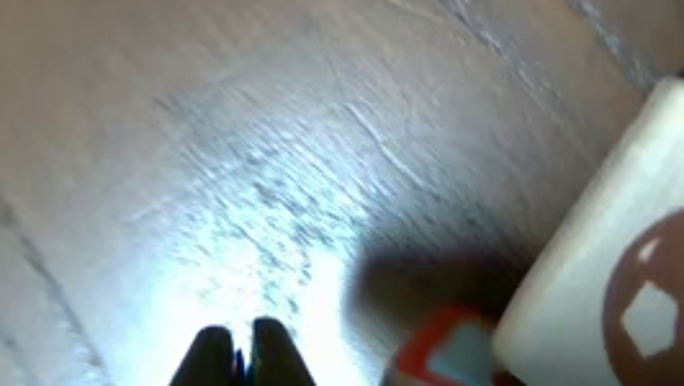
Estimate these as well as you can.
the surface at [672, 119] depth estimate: 0.075 metres.
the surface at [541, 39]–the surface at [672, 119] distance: 0.033 metres.
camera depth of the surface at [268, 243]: 0.120 metres.
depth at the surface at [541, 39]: 0.106 metres.
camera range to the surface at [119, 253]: 0.128 metres.
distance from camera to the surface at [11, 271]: 0.135 metres.
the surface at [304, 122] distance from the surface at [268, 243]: 0.018 metres.
